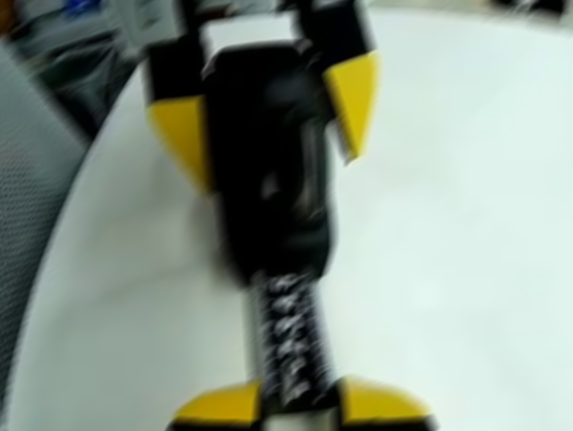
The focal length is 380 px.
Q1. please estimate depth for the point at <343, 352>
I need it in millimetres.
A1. 140

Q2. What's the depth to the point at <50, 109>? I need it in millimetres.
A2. 234

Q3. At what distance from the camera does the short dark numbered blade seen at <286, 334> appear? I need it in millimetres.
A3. 132

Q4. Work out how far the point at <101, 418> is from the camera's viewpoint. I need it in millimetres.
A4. 121

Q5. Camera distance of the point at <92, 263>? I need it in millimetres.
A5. 177

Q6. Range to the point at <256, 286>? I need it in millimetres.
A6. 154

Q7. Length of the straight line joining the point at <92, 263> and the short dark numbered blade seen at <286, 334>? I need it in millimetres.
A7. 112

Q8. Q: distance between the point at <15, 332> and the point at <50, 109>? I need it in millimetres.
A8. 163

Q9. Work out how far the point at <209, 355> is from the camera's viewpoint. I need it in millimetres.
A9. 142

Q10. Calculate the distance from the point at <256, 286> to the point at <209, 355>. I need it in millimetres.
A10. 35

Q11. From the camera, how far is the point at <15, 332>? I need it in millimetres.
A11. 164

